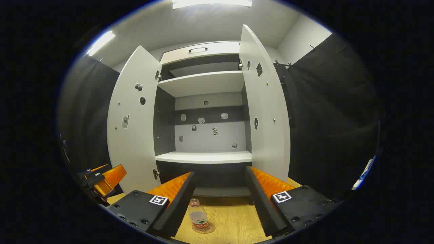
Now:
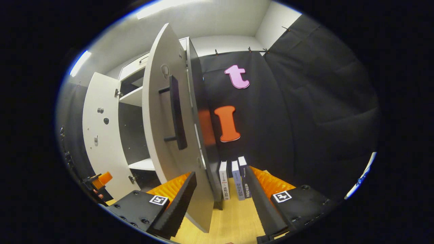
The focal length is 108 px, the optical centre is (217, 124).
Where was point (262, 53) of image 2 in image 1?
[287, 67]
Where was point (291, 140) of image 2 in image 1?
[303, 147]
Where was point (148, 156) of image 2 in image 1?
[174, 149]
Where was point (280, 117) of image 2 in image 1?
[298, 126]
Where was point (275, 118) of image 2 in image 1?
[294, 126]
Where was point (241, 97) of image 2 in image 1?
hidden
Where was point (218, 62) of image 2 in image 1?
hidden
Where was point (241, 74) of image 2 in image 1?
hidden
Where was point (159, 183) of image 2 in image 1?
hidden
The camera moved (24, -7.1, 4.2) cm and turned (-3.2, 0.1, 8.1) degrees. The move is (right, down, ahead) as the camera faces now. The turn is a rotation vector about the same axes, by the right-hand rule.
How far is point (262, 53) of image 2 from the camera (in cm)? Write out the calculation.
In image 1: (287, 67)
Lens distortion: too large to triangulate
Depth ≈ 91.3 cm
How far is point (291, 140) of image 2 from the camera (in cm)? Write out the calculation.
In image 1: (303, 147)
Lens distortion: too large to triangulate
Depth ≈ 77.3 cm
